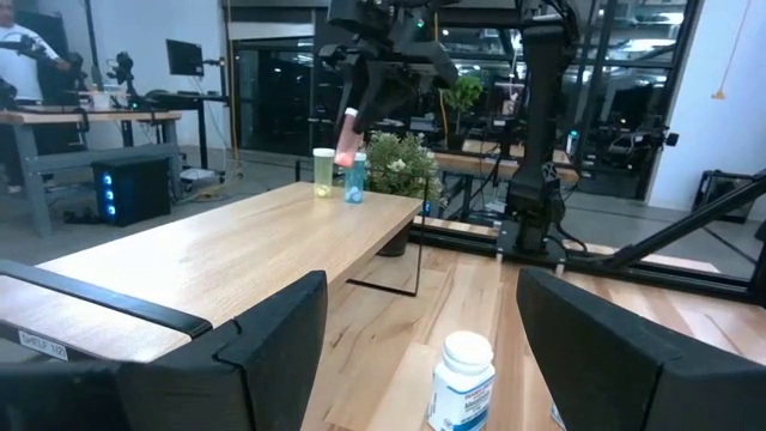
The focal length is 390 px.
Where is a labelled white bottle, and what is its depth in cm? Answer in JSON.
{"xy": [462, 382], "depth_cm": 31.4}
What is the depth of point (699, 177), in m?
4.143
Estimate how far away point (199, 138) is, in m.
3.851
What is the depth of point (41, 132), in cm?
254.5
